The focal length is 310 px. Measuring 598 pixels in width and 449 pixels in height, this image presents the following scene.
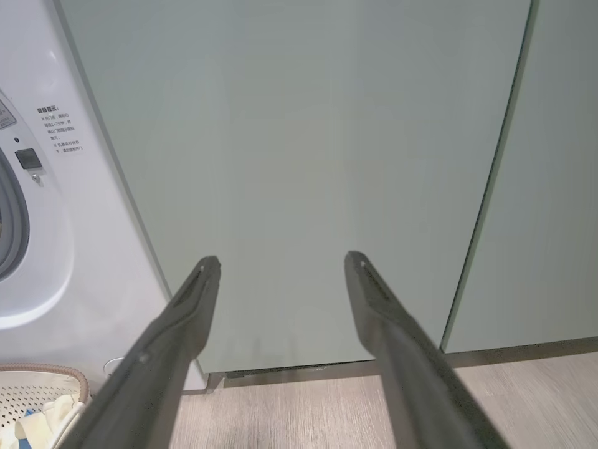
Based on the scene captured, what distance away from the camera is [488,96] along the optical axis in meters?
0.313

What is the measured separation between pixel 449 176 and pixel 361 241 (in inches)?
5.01

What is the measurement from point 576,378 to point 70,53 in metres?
0.919

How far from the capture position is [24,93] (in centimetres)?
27.0

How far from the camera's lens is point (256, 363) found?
52.2 centimetres

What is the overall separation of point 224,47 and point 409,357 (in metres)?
0.289

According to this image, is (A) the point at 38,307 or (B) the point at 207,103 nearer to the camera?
(B) the point at 207,103

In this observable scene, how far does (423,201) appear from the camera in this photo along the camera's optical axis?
0.375 metres

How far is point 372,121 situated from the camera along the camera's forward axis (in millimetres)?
317

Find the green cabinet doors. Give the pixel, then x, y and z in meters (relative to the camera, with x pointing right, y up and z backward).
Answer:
(322,156), at (0.025, 0.073, -0.333)

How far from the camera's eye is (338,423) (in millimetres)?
534

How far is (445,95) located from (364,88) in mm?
83

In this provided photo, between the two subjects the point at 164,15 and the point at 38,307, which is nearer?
the point at 164,15

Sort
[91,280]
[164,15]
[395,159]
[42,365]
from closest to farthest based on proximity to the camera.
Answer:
1. [164,15]
2. [395,159]
3. [91,280]
4. [42,365]

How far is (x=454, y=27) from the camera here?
0.276 meters

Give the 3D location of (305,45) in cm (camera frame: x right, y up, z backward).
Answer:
(0.6, 16.2, -27.4)

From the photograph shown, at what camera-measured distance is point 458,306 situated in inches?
19.09

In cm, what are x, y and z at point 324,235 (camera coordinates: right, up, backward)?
(3.2, -1.5, -38.9)
